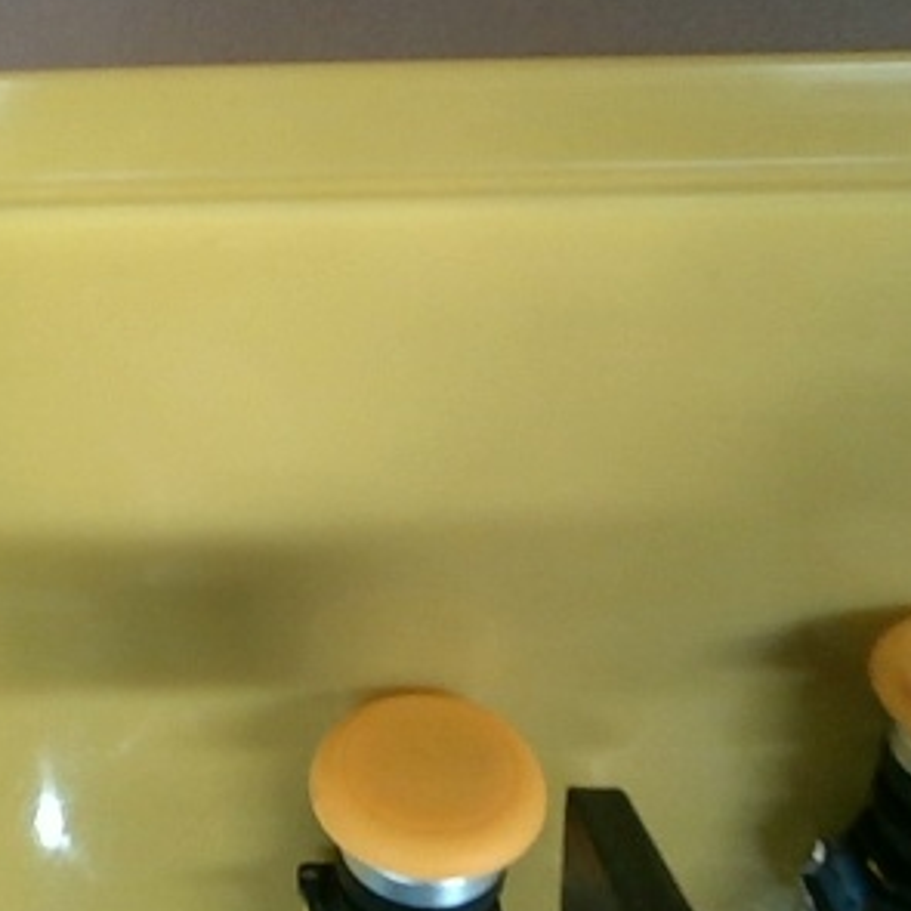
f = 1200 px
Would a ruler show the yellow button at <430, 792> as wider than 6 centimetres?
No.
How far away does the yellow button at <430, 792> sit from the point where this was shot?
That's 19.5 centimetres.
